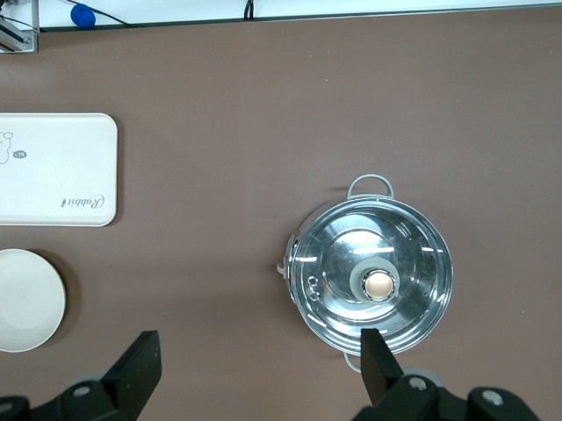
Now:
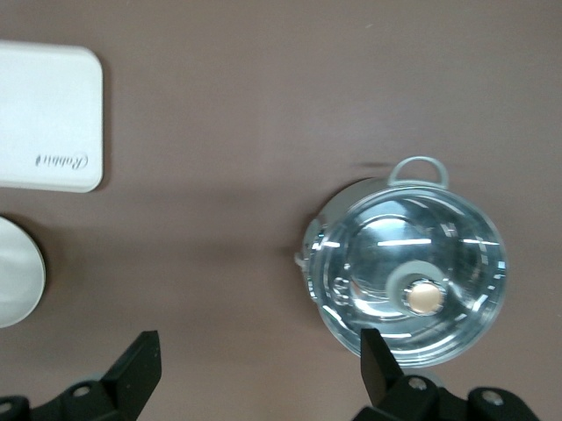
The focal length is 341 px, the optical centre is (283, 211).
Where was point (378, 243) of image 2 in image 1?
[349, 253]
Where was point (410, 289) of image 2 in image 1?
[366, 279]
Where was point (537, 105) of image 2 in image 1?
[470, 131]
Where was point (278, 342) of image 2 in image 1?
[271, 352]
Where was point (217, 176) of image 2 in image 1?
[211, 206]
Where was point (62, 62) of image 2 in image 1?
[86, 124]
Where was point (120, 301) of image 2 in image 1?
[130, 322]
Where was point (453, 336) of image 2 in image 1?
[417, 325]
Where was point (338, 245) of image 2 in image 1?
[314, 256]
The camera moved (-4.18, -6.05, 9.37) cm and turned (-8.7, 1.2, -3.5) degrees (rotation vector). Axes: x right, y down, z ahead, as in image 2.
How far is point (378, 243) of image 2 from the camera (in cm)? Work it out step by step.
Match in image 1: (349, 253)
Lens distortion: small
With the camera's turn undone = (349, 253) rotated by (8.7, -1.2, 3.5) degrees = (340, 205)
Disparity in x = 340 − 378 = -38 px
Pixels from centre = 340 − 283 = 57 px
Depth = (focal length × move right − pixels from centre × move ahead) / disparity = (341 × (-4.18) − 57 × 9.37) / (-38) = (-1425.38 − 534.09) / (-38) = -1959.47 / (-38) = 51.6 cm
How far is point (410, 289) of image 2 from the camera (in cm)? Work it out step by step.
Match in image 1: (366, 279)
Lens distortion: small
With the camera's turn undone = (366, 279) rotated by (8.7, -1.2, 3.5) degrees = (354, 231)
Disparity in y = 231 − 289 = -58 px
Pixels from centre = 231 − 211 = 20 px
Depth = (focal length × move down − pixels from centre × move ahead) / disparity = (341 × (-6.05) − 20 × 9.37) / (-58) = (-2063.05 − 187.4) / (-58) = -2250.45 / (-58) = 38.8 cm
